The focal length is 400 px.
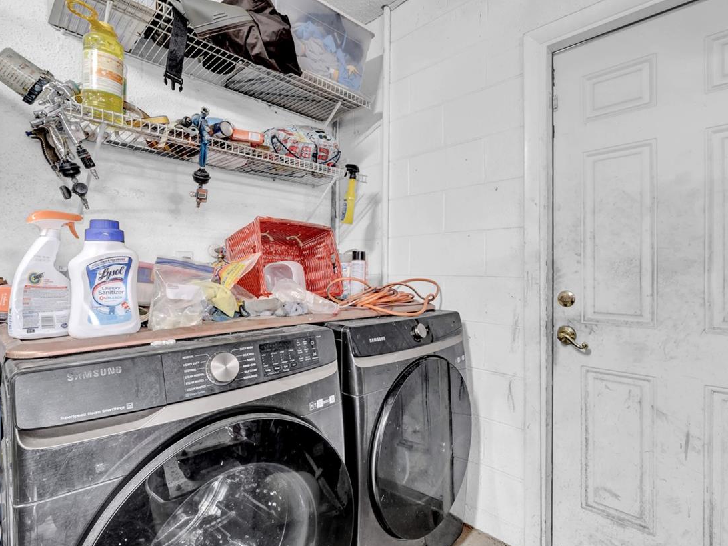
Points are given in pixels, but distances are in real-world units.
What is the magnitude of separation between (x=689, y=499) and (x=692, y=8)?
1.59 m

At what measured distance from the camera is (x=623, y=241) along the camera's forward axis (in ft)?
4.83

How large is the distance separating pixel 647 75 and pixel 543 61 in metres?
0.36

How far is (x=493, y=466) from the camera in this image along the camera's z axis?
1679mm

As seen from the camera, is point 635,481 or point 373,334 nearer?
point 373,334

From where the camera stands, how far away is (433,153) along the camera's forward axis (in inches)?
75.1

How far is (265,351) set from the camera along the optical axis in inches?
35.7

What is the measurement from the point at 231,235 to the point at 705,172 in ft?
5.65

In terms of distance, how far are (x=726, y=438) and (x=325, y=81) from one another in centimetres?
187

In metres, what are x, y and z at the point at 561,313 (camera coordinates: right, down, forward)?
(0.78, 0.17, 1.61)

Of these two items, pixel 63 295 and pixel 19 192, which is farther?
pixel 19 192

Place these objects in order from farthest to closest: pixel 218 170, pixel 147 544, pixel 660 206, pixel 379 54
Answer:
pixel 379 54 → pixel 218 170 → pixel 660 206 → pixel 147 544

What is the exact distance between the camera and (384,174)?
2.08 metres

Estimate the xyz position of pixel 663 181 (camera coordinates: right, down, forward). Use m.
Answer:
(1.00, -0.31, 1.39)

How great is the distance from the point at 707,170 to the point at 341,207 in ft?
4.91

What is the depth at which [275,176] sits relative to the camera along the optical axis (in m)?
1.96

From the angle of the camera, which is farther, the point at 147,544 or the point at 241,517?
the point at 241,517

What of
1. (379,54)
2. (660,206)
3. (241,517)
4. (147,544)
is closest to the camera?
(147,544)

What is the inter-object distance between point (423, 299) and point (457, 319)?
0.23 m

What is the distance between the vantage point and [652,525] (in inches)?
54.0

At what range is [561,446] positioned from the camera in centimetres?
158

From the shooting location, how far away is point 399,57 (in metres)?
2.08

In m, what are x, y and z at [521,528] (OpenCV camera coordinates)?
(0.63, 1.02, 1.58)
